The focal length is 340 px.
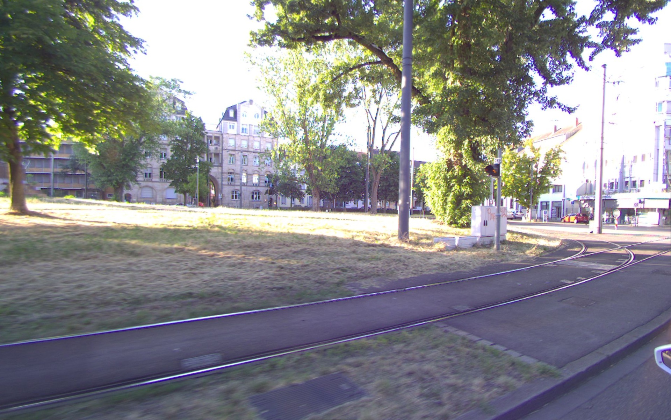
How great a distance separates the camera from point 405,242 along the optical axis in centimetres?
1104

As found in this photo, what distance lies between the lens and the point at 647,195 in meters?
42.3

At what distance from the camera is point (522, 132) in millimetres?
14222

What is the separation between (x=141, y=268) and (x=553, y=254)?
38.3 feet

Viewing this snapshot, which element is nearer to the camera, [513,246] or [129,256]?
[129,256]

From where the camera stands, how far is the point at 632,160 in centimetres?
4644

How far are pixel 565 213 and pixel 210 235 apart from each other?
187 ft

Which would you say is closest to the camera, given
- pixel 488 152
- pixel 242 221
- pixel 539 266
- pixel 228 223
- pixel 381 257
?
pixel 381 257

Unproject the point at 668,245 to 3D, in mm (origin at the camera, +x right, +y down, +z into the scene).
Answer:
(14135, 1372, 14714)

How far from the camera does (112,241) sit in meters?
7.72

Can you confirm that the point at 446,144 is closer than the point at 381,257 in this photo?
No

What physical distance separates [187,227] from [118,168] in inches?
1810

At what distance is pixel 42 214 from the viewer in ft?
42.5

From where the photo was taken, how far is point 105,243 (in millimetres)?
7629

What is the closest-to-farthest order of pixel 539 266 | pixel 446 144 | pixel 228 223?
1. pixel 539 266
2. pixel 228 223
3. pixel 446 144

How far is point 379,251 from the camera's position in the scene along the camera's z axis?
28.6 ft

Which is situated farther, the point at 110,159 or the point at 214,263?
the point at 110,159

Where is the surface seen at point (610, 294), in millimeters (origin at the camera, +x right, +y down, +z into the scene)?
(4861, 1395, 6134)

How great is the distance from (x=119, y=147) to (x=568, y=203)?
6737 centimetres

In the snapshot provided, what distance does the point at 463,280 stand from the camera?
6.99 metres

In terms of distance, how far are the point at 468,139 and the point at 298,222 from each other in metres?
8.70

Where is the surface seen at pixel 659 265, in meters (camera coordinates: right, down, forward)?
(8.70, 1.38, 9.31)

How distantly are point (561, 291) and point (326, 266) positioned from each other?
4.37 meters
